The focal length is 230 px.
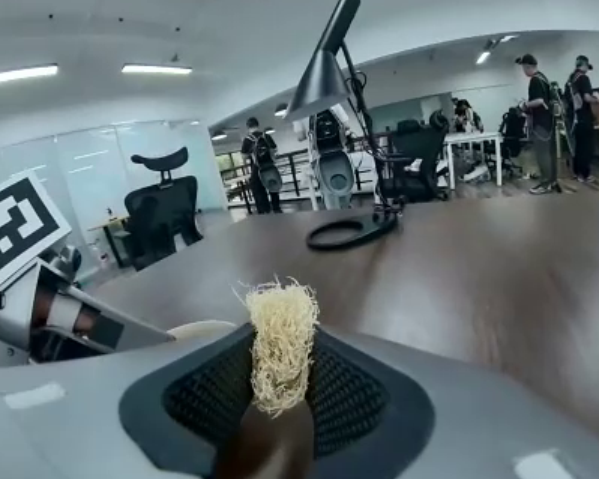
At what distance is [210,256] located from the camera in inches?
21.65

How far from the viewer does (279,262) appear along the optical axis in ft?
1.446

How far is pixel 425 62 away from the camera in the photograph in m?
2.985

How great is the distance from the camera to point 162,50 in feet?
9.129

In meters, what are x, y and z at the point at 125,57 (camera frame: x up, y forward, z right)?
(2.979, 2.450, -2.897)

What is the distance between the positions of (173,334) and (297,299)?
0.511ft

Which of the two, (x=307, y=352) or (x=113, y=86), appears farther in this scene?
(x=113, y=86)

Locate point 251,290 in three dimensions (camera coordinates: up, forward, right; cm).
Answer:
(-8.4, 36.2, -7.7)

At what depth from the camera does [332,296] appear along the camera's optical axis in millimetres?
304

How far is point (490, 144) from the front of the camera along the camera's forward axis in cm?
295.8

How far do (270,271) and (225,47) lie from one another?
15.233 ft

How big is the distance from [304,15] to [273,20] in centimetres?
51.6

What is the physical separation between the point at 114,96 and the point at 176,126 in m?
1.352

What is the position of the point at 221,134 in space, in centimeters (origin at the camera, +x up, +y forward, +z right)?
(241.0, 469.6, -179.4)

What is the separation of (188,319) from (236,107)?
15.374 feet

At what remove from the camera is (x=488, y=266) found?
26.7 centimetres

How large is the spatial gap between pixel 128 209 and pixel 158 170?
12.36 inches

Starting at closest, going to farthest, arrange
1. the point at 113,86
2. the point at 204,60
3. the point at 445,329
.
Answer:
the point at 445,329, the point at 113,86, the point at 204,60

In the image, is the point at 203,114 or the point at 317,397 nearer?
the point at 317,397

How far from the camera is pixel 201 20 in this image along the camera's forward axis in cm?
248.5

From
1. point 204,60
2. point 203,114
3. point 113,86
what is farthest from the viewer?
point 203,114

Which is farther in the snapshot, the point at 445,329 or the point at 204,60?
the point at 204,60

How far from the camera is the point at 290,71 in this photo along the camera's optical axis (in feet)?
10.400
